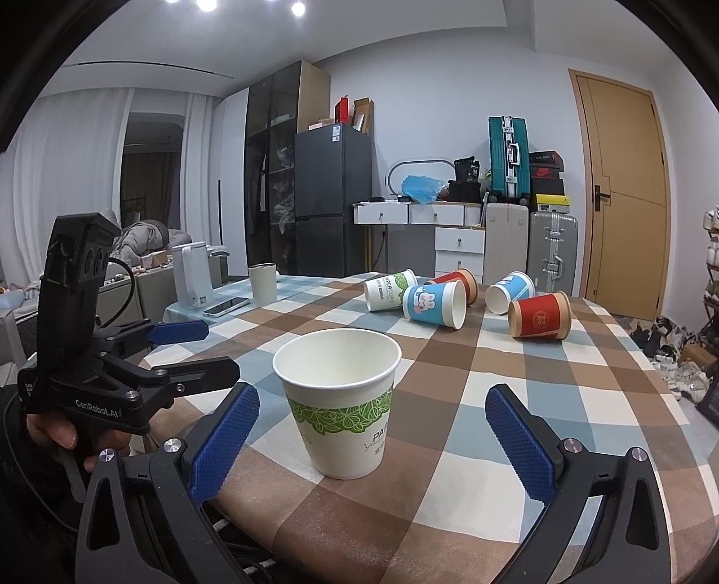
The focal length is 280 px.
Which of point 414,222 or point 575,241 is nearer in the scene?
point 575,241

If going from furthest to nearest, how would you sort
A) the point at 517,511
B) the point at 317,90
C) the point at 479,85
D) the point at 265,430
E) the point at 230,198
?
the point at 230,198 → the point at 317,90 → the point at 479,85 → the point at 265,430 → the point at 517,511

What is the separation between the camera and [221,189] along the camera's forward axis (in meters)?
2.671

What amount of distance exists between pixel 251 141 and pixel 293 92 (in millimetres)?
718

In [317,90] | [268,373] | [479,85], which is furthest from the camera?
[317,90]

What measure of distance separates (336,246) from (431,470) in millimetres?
2156

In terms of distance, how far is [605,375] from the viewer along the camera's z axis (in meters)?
0.242

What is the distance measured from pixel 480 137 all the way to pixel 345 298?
85.46 inches

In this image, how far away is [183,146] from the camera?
7.580ft

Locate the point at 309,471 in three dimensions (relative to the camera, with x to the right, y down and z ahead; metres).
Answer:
(-0.042, 0.110, 0.163)

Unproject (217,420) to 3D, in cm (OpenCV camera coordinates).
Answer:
(-5.2, 3.7, 7.7)

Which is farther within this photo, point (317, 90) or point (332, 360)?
point (317, 90)

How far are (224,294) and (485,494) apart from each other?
1134 millimetres

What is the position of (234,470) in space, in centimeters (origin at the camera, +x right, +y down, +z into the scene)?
(-9.8, 11.4, 15.5)

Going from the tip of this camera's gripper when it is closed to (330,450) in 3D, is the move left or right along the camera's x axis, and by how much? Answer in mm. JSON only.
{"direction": "left", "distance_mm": 24}

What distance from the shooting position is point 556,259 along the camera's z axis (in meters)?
1.497

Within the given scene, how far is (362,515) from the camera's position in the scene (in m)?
0.130

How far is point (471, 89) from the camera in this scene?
1.732m

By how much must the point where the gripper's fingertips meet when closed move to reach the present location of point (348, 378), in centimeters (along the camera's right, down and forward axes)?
(-1.7, 1.0, 5.6)

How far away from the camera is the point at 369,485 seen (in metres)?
0.153

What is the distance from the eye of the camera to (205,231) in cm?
288.5

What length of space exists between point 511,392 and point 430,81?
2823 millimetres

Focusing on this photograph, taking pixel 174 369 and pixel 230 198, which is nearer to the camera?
pixel 174 369

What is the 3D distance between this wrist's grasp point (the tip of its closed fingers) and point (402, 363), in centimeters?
18.8

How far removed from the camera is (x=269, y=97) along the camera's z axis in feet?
6.862

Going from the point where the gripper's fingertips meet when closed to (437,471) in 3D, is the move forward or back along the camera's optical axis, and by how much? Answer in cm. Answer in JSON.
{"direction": "forward", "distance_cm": 3.2}

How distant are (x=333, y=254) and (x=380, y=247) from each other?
1.616 ft
